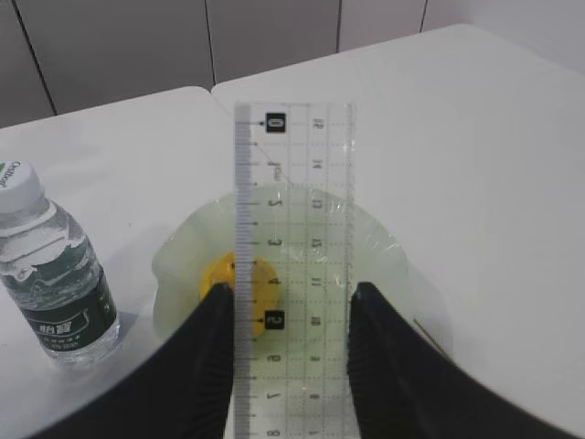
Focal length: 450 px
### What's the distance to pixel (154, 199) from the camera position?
Somewhere near 531 millimeters.

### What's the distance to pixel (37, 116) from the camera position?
Somewhere near 1088 millimeters.

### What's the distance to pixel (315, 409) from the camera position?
Somewhere near 129 millimeters.

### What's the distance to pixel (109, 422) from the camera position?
Somewhere near 62 millimeters.

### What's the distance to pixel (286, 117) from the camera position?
Somewhere near 125 millimeters.

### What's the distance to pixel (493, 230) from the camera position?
Somewhere near 501 millimeters.

